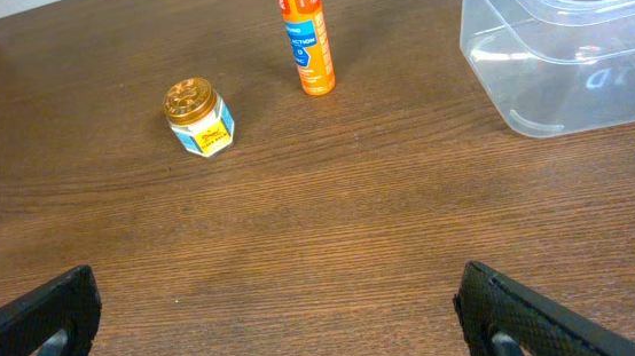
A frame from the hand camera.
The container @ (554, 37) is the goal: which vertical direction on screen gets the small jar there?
up

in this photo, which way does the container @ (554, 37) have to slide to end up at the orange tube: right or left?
left

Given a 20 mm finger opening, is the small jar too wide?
yes

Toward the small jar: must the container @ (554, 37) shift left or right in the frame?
left

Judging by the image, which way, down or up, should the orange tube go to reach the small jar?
down

